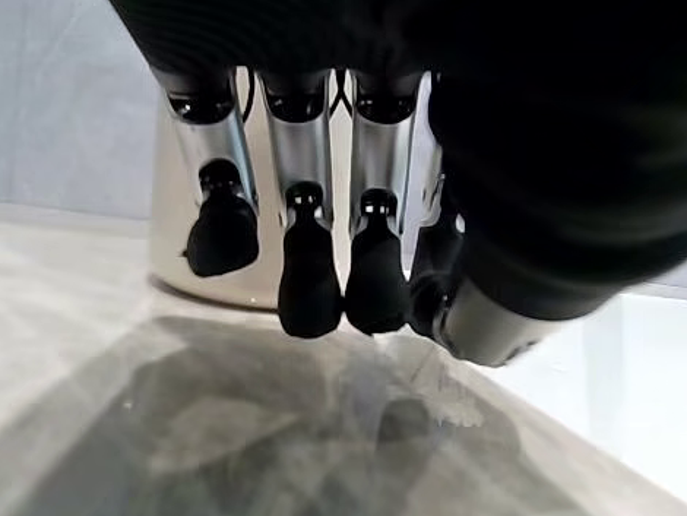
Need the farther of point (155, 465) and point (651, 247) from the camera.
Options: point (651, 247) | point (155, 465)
point (155, 465)
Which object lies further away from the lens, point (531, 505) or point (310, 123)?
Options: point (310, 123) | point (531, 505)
point (310, 123)
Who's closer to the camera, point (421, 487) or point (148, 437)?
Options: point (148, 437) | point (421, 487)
point (421, 487)
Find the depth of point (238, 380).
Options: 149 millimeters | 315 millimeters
149 millimeters
